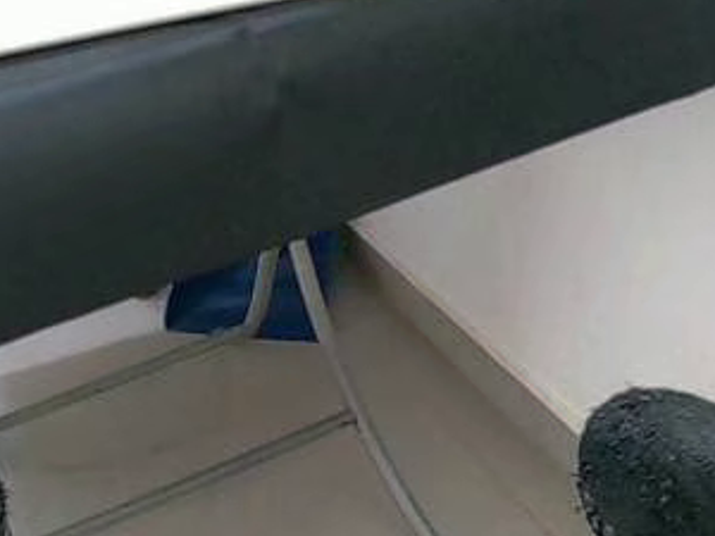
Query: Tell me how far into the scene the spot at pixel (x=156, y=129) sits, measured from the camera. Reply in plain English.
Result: About 0.426 meters.
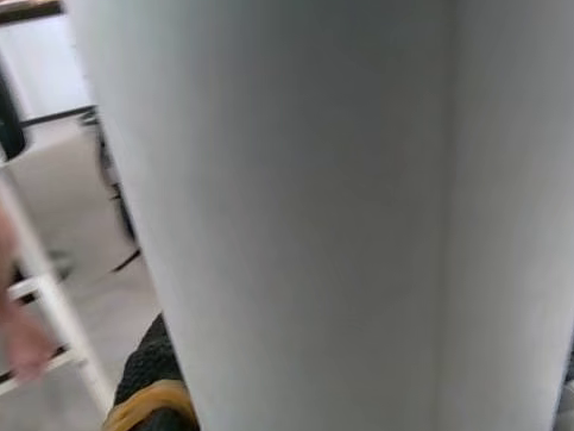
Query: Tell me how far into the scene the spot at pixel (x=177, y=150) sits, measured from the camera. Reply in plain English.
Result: About 0.060 meters.
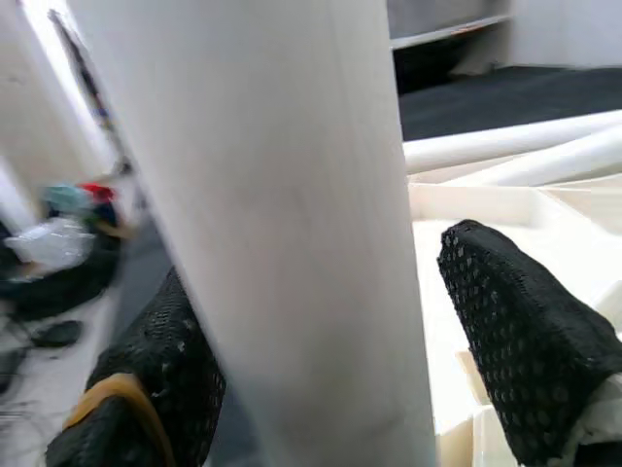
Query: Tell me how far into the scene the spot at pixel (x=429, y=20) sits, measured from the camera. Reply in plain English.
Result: About 0.858 meters.
